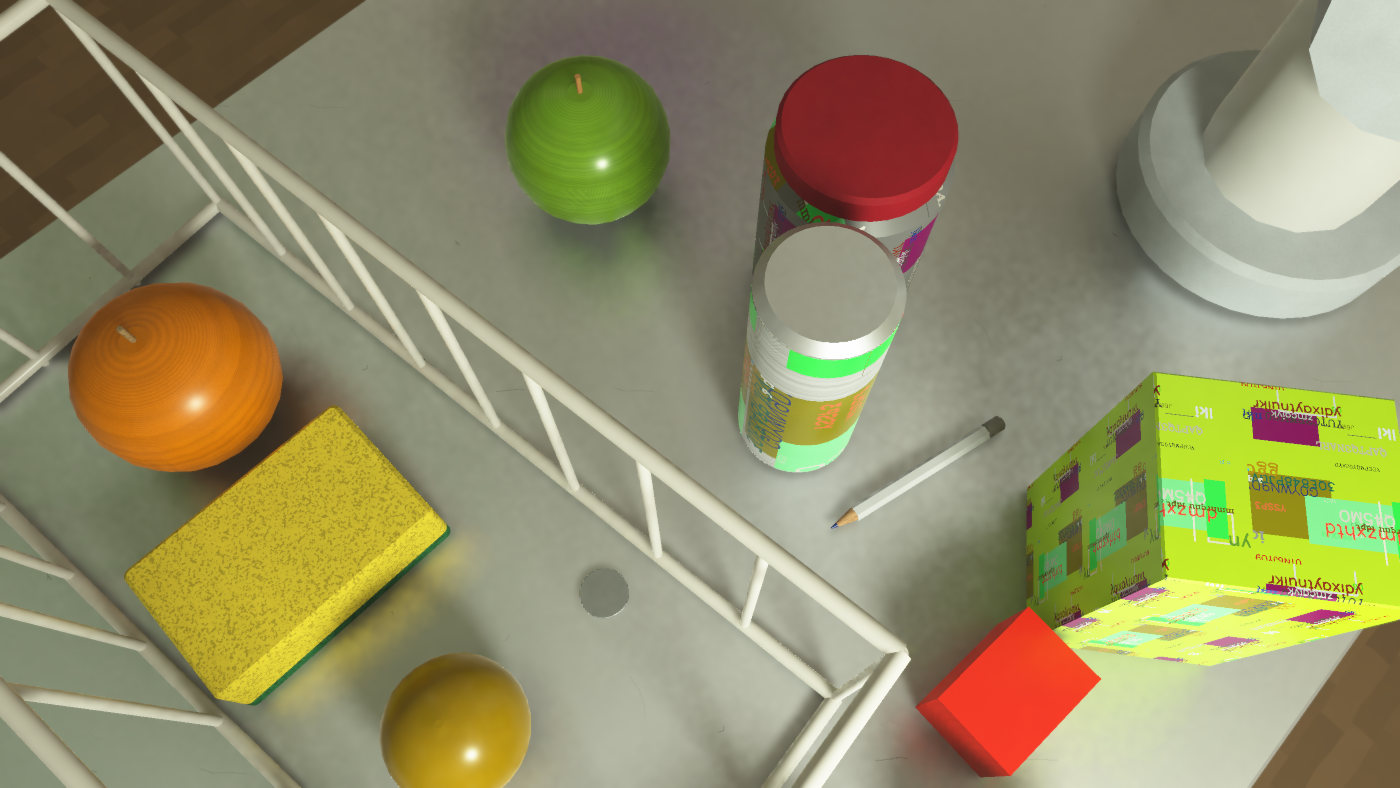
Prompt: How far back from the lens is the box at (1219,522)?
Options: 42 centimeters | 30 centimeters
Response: 30 centimeters

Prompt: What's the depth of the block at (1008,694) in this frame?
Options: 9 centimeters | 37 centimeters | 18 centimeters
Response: 37 centimeters

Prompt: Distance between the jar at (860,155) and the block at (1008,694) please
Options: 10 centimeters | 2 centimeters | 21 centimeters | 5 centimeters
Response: 21 centimeters

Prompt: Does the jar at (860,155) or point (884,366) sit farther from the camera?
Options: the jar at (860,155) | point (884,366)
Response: point (884,366)

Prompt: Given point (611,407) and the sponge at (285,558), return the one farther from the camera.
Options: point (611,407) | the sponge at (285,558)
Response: point (611,407)

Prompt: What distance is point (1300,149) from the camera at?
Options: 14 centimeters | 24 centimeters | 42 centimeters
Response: 42 centimeters

